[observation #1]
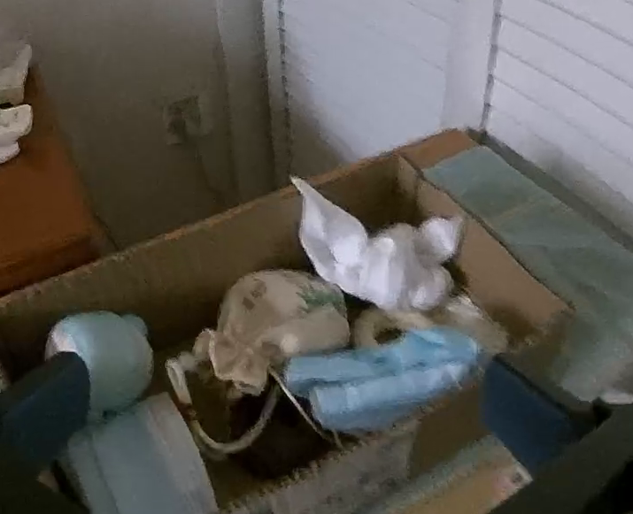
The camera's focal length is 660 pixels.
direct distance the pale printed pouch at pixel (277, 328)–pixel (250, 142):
30.0 inches
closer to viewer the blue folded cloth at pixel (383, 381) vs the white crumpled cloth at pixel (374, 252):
the blue folded cloth
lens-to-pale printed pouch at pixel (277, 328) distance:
11.6 inches
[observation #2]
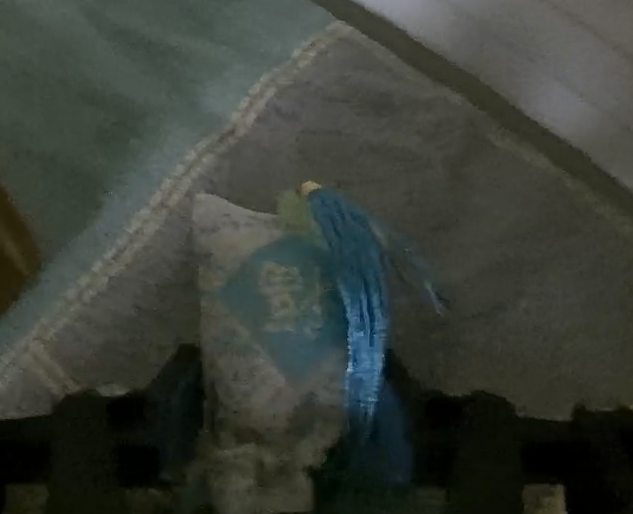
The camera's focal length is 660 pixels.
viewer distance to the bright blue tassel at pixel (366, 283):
5.4 inches
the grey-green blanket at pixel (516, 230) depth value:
7.5 inches
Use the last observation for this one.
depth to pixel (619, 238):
7.7 inches
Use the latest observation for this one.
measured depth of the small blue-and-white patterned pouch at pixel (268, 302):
5.3 inches
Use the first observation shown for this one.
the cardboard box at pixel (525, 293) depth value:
11.5 inches
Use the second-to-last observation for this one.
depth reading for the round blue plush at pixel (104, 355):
10.4 inches
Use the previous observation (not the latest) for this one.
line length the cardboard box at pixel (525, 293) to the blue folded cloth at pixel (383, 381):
3.2 inches
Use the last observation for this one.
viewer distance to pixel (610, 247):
7.6 inches
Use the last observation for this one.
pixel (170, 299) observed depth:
6.8 inches
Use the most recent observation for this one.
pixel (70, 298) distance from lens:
6.8 inches
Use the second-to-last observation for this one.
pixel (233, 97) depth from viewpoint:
38.1 inches
